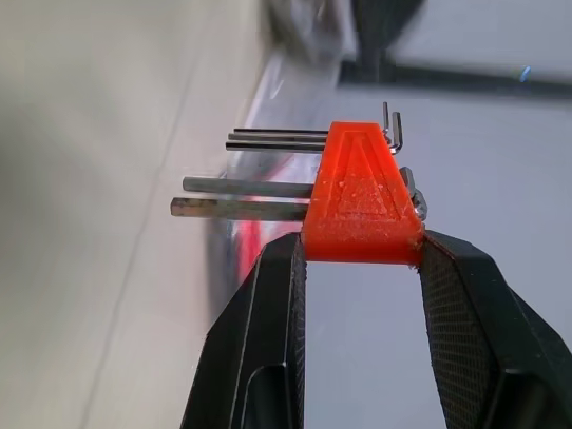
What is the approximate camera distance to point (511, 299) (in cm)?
6.8

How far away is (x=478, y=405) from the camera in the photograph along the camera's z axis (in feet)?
0.208

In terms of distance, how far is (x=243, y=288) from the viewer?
0.075 meters

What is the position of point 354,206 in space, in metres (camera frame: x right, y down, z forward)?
(0.017, -0.002, 0.104)

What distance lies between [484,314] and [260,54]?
406 millimetres

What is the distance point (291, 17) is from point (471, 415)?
42.4cm

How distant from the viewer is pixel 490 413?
2.41 inches

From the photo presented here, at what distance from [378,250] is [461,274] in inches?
0.92

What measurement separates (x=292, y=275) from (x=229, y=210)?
4.3 centimetres

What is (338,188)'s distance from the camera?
0.110m

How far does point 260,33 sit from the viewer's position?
1.359 feet

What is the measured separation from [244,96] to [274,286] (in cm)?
34.5

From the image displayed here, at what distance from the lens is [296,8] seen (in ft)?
1.354

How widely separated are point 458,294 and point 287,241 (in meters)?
0.035

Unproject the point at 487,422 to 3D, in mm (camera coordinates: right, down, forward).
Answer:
(30, 31, 62)

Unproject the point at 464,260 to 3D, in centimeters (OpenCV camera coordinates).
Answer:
(3.3, 0.8, 7.5)

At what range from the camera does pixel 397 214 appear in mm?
100

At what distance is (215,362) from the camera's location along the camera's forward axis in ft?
0.208
